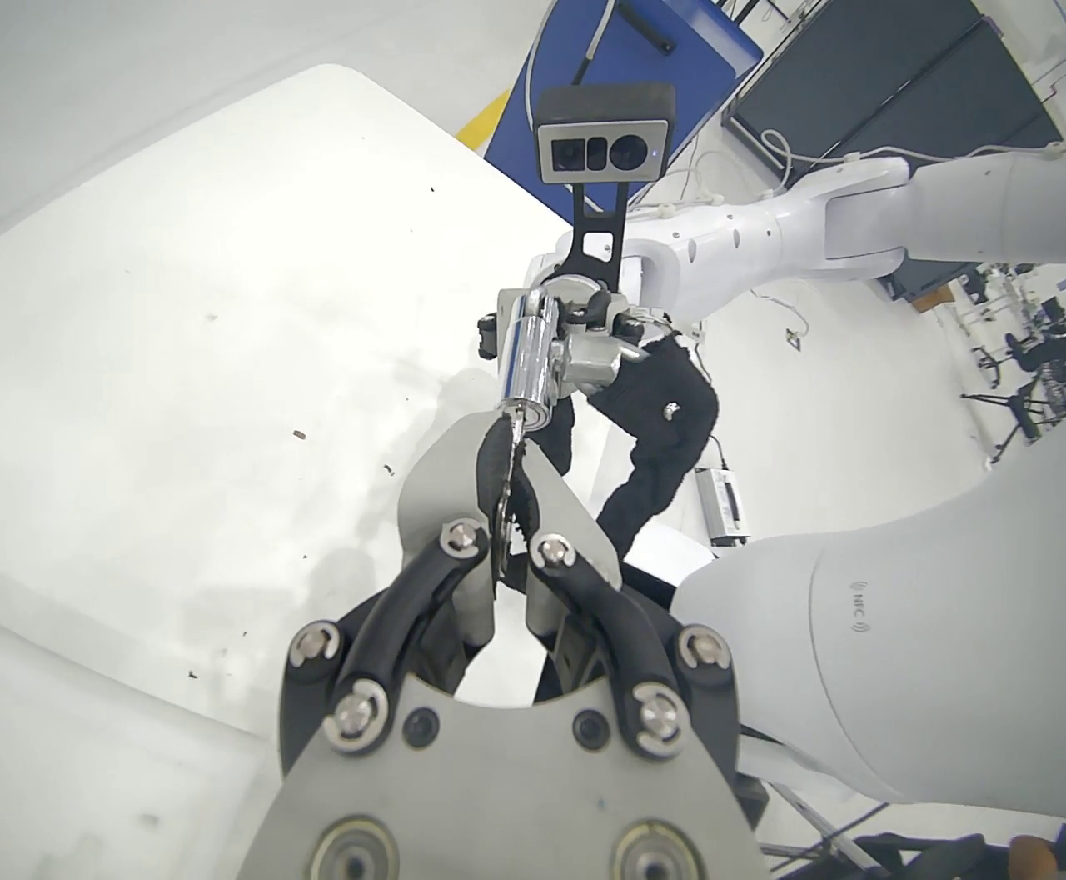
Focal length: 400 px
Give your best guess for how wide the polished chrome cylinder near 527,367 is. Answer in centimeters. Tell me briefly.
Probably around 1.8 cm.

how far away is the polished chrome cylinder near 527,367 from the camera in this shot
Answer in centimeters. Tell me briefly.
13.2 cm from the camera.

